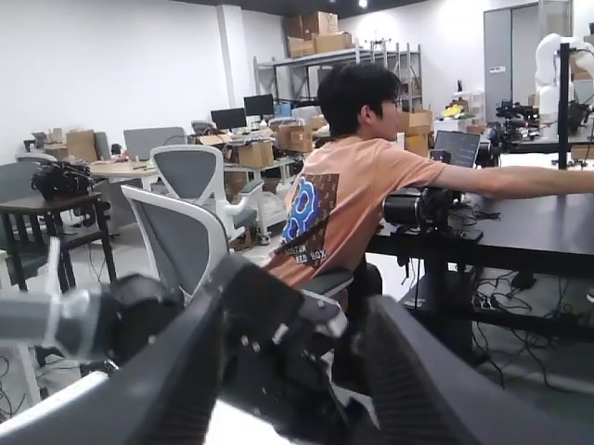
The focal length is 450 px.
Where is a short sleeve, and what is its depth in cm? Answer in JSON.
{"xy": [401, 169], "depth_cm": 120.7}
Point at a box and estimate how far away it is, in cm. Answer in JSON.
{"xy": [256, 155], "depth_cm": 346.4}
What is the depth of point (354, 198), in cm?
124.2
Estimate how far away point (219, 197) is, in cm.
274.3
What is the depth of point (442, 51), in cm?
621.8
